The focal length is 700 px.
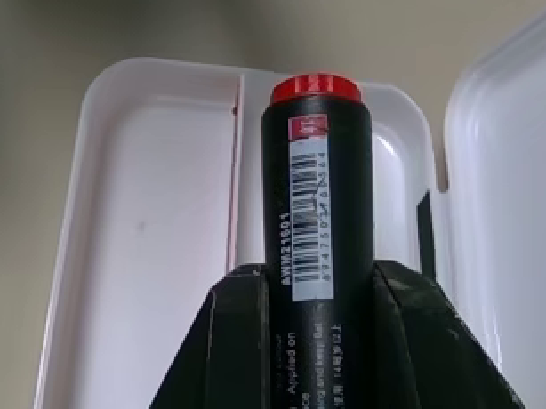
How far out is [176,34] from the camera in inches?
7.72

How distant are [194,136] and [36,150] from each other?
0.130 ft

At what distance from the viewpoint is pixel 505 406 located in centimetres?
8.4

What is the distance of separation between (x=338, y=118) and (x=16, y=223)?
9.2cm

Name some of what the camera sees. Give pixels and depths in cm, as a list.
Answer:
- black marker (315, 207): 10.7 cm

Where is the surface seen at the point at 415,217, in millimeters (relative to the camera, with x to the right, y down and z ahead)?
(34, 3, 169)

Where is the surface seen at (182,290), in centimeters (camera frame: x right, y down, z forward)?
(-2.1, 2.0, 16.2)

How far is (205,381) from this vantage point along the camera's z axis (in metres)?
0.090

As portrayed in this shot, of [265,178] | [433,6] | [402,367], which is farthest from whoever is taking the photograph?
[433,6]

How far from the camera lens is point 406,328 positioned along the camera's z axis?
96 mm

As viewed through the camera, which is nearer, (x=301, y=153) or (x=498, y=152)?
(x=301, y=153)

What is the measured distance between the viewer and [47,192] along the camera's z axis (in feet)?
0.560

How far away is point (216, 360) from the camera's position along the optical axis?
0.092 metres

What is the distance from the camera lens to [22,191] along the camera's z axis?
170 mm

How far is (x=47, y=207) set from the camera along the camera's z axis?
16.9cm

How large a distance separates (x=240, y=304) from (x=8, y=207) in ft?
0.292

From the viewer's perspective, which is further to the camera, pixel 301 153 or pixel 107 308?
pixel 107 308

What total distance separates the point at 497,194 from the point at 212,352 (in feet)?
0.304
